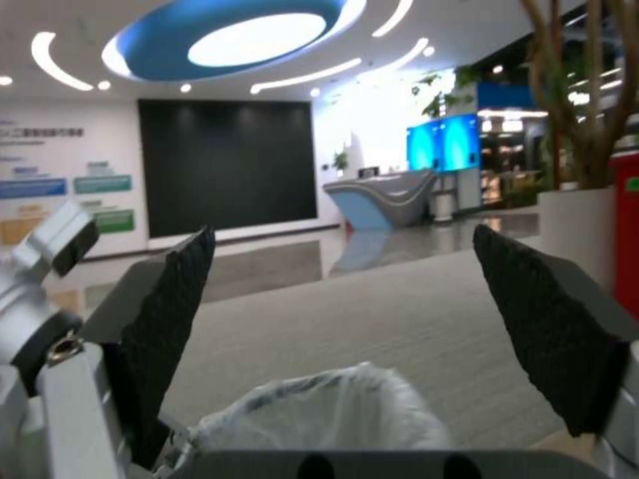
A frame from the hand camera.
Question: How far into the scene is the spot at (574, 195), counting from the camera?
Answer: 4.4 ft

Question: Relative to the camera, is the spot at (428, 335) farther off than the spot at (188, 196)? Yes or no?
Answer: No

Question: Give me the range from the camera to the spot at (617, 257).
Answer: 4.0 ft

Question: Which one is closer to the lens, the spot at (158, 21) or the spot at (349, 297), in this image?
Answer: The spot at (349, 297)

